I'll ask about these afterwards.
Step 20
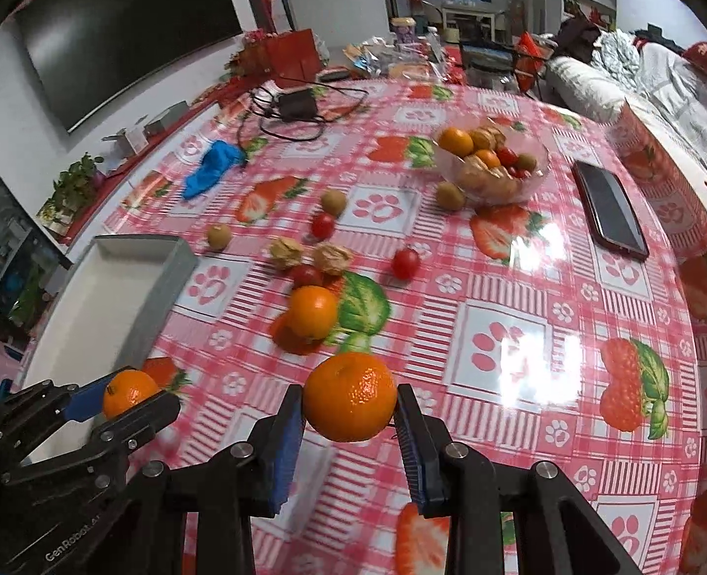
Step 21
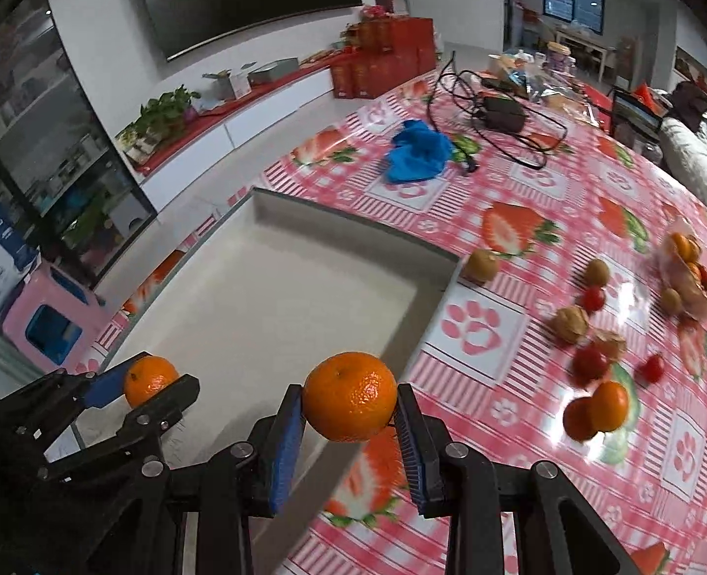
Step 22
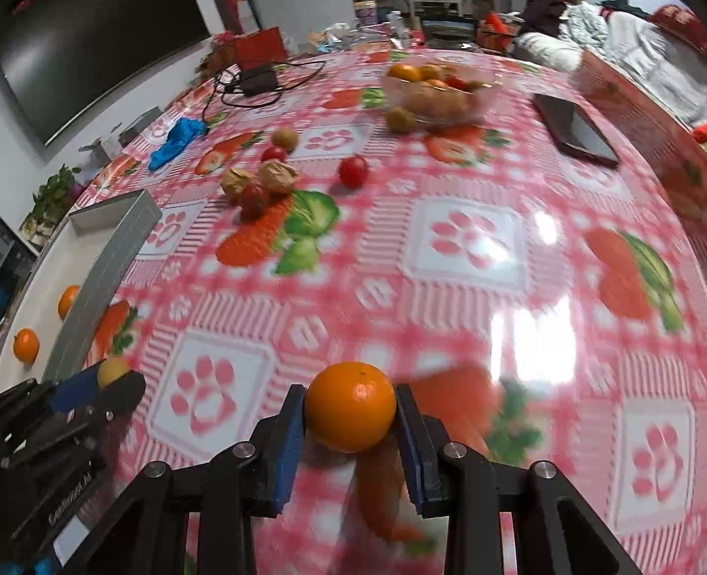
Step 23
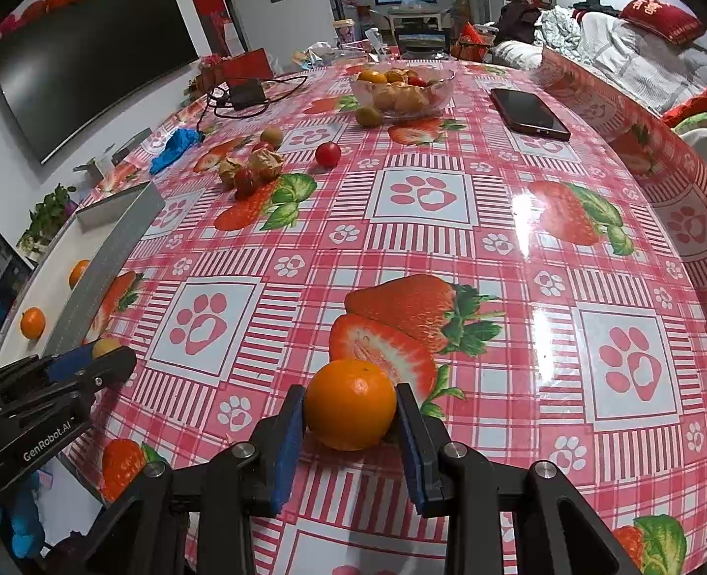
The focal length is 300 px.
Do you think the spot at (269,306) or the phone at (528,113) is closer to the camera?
spot at (269,306)

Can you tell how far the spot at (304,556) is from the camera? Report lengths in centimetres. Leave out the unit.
8.4

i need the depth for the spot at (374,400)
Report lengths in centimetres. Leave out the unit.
9.6

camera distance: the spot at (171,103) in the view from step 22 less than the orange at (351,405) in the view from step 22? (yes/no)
no

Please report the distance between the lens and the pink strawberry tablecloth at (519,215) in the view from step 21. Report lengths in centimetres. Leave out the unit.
27.3

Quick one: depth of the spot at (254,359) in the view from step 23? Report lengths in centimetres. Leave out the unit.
14.7

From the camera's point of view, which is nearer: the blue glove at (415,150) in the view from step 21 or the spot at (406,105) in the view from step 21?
blue glove at (415,150) in the view from step 21

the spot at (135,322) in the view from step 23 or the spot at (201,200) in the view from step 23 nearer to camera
spot at (135,322) in the view from step 23

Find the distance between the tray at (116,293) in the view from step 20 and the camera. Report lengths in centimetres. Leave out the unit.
27.8

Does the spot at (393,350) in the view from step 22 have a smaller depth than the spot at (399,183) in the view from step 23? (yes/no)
yes

